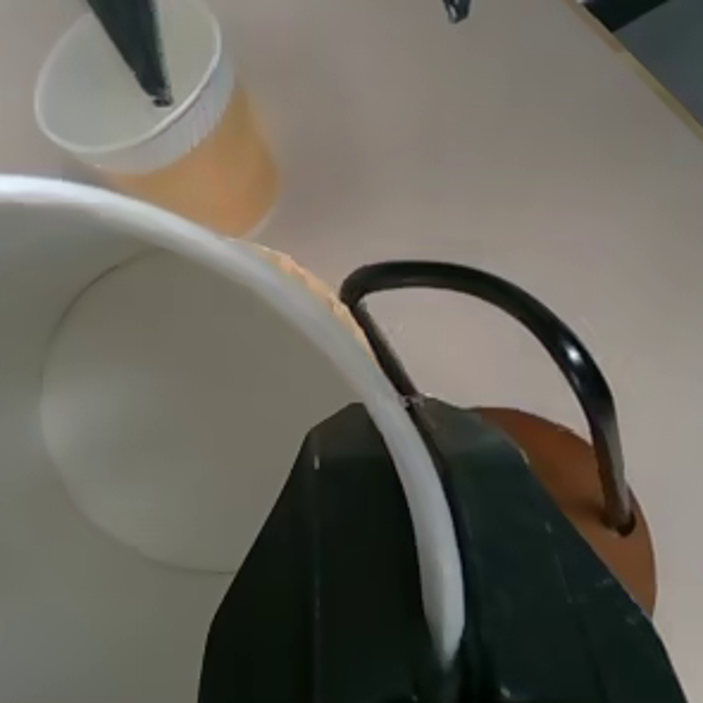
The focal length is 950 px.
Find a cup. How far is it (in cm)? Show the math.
Pixel: (191, 158)
Opposite edges: (78, 161), (244, 95)
Apparent span = sqrt((244 - 78)^2 + (161 - 95)^2) = 179 px
Physical span ≈ 6.0 cm
Distance from the camera = focal length * physical span / apparent span = 950 * 6.0 / 179 = 31.8 cm
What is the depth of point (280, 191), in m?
0.378
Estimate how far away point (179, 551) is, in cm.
13.8
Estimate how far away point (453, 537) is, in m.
0.065
